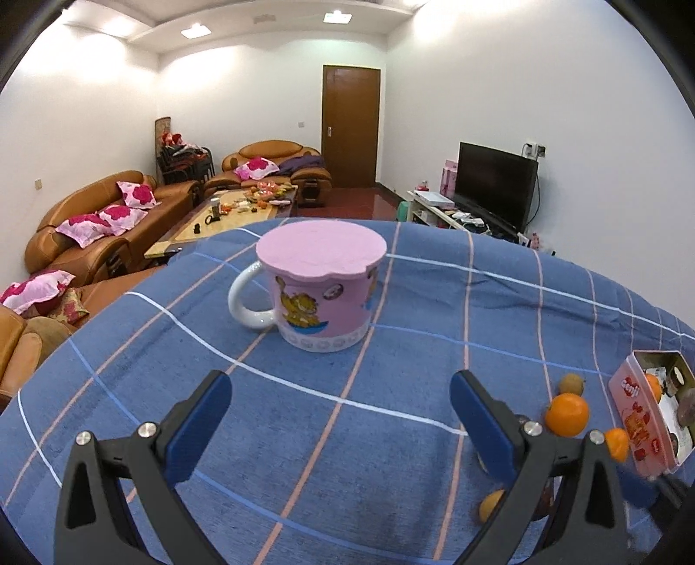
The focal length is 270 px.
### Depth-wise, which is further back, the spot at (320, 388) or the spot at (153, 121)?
In this photo, of the spot at (320, 388) and the spot at (153, 121), the more distant one is the spot at (153, 121).

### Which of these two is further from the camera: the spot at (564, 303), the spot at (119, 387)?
In terms of distance to the camera, between the spot at (564, 303) and the spot at (119, 387) the larger belongs to the spot at (564, 303).

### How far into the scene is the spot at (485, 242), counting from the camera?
The spot at (485, 242) is at a depth of 274 mm.

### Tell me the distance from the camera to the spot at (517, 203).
From where the picture was taken, the spot at (517, 203) is about 1229 mm away.

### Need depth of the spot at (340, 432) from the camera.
From where the picture was taken, the spot at (340, 432) is about 154 mm away.

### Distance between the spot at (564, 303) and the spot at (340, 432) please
The actual distance between the spot at (564, 303) and the spot at (340, 432) is close to 276 mm.

